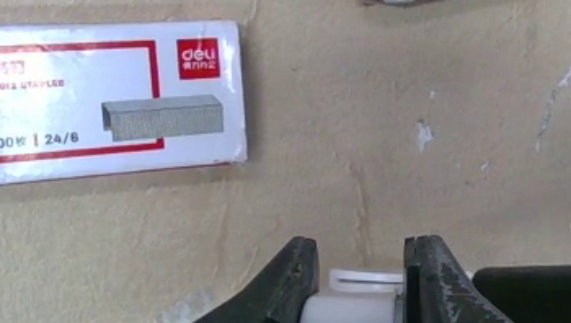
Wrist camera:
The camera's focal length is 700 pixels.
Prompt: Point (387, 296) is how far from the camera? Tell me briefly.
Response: Point (387, 296) sits 0.121 m from the camera.

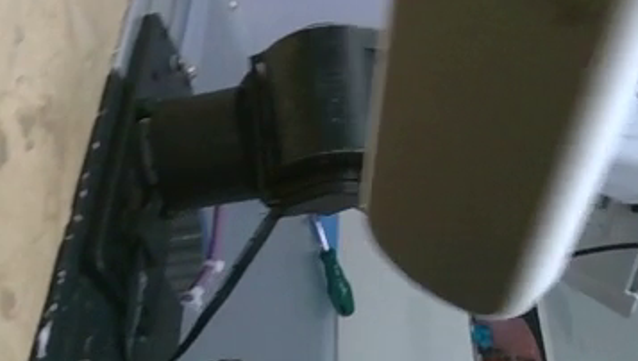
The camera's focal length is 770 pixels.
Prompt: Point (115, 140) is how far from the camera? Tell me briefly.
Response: Point (115, 140) sits 0.397 m from the camera.

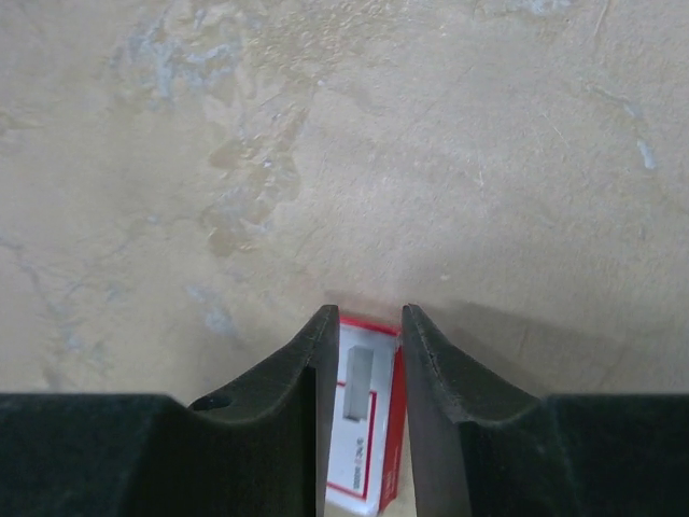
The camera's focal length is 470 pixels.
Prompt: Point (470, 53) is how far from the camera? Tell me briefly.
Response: Point (470, 53) sits 0.152 m from the camera.

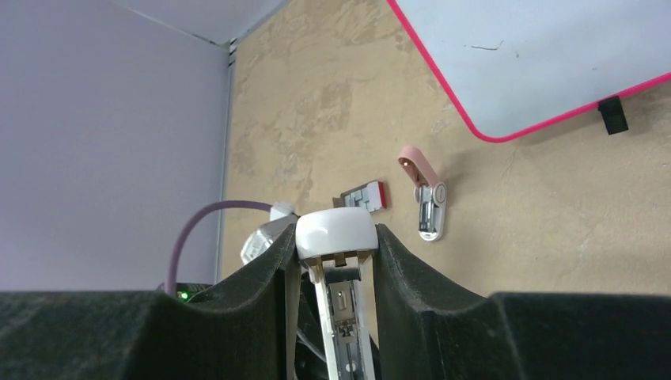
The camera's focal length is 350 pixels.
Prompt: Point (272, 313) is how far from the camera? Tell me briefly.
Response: Point (272, 313) sits 0.082 m from the camera.

